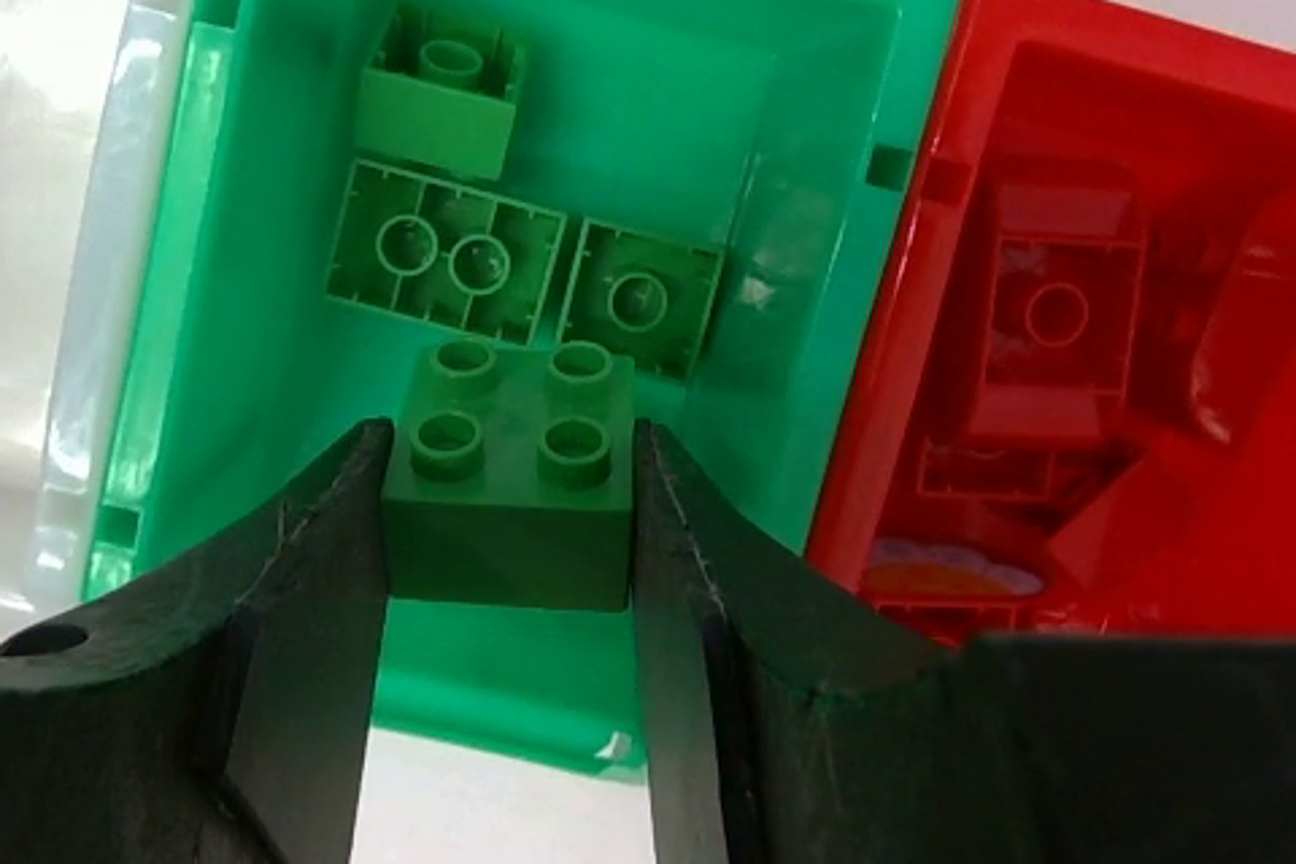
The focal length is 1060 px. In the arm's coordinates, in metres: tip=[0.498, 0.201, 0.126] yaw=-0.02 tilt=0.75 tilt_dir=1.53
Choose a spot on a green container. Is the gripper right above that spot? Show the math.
Green container: at (727, 90)
Where the gripper would land: (509, 447)
Offset right in the picture ≈ 0.048 m
Offset up in the picture ≈ 0.058 m
Picture right, in the arm's axes = (cos(yaw), sin(yaw)) = (cos(-0.02), sin(-0.02)) = (1.000, -0.020)
Picture up, in the arm's axes = (-sin(yaw), cos(yaw)) = (0.020, 1.000)
Move = offset right * picture right + offset up * picture up = 0.048 * (1.000, -0.020) + 0.058 * (0.020, 1.000) = (0.049, 0.057) m
New position = tip + move = (0.498, 0.201) + (0.049, 0.057) = (0.547, 0.258) m
Length of the move = sqrt(0.049^2 + 0.057^2) = 0.075 m
Lined up (within 0.02 m)? 0.075 >= 0.02, so no
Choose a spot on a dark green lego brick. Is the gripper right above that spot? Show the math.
Dark green lego brick: at (511, 468)
Where the gripper would land: (509, 447)
Offset right in the picture ≈ 0.001 m
Offset up in the picture ≈ 0.001 m
Picture right, in the arm's axes = (cos(yaw), sin(yaw)) = (cos(-0.02), sin(-0.02)) = (1.000, -0.020)
Picture up, in the arm's axes = (-sin(yaw), cos(yaw)) = (0.020, 1.000)
Move = offset right * picture right + offset up * picture up = 0.001 * (1.000, -0.020) + 0.001 * (0.020, 1.000) = (0.001, 0.001) m
New position = tip + move = (0.498, 0.201) + (0.001, 0.001) = (0.499, 0.202) m
Length of the move = sqrt(0.001^2 + 0.001^2) = 0.001 m
Lined up (within 0.02 m)? 0.001 < 0.02, so yes
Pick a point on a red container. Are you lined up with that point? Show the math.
Red container: at (1116, 427)
Where the gripper would land: (509, 447)
Offset right in the picture ≈ 0.132 m
Offset up in the picture ≈ -0.016 m
Picture right, in the arm's axes = (cos(yaw), sin(yaw)) = (cos(-0.02), sin(-0.02)) = (1.000, -0.020)
Picture up, in the arm's axes = (-sin(yaw), cos(yaw)) = (0.020, 1.000)
Move = offset right * picture right + offset up * picture up = 0.132 * (1.000, -0.020) + (-0.016) * (0.020, 1.000) = (0.132, -0.019) m
New position = tip + move = (0.498, 0.201) + (0.132, -0.019) = (0.630, 0.182) m
Length of the move = sqrt(0.132^2 + (-0.019)^2) = 0.133 m
Lined up (within 0.02 m)? 0.133 >= 0.02, so no
